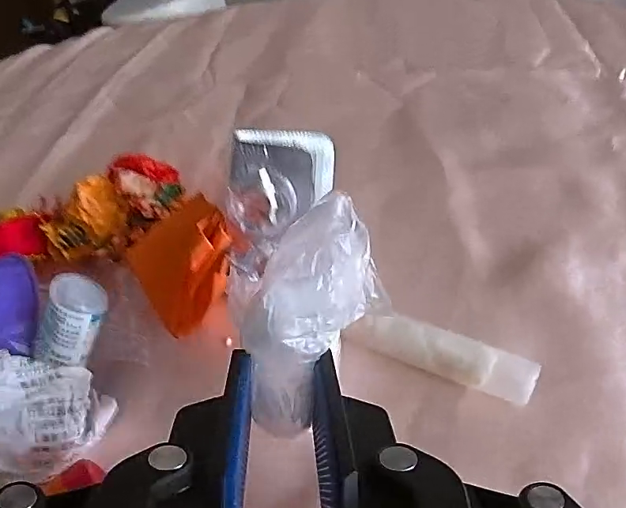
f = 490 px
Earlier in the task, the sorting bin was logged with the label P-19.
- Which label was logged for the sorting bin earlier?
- The sorting bin was logged with the label P-19.
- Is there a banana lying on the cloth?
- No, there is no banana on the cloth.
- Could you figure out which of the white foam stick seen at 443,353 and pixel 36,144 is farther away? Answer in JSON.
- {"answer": "pixel 36,144"}
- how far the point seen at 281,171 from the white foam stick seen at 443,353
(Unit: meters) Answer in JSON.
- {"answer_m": 0.078}
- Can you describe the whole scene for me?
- A black gripper reaches in from the bottom over a wrinkled pinkish cloth, with a crumpled clear plastic item at its jaws. To the left are an orange wrapper, red and yellow flower-like decorations, a small white cylinder, something purple and a printed plastic wrapping. A pale roll lies to the right, and a grey and silver item sits behind the clear plastic.
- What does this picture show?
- A two-fingered gripper is at a clear, crinkled plastic item on a pinkish cloth, with assorted colorful objects around it.
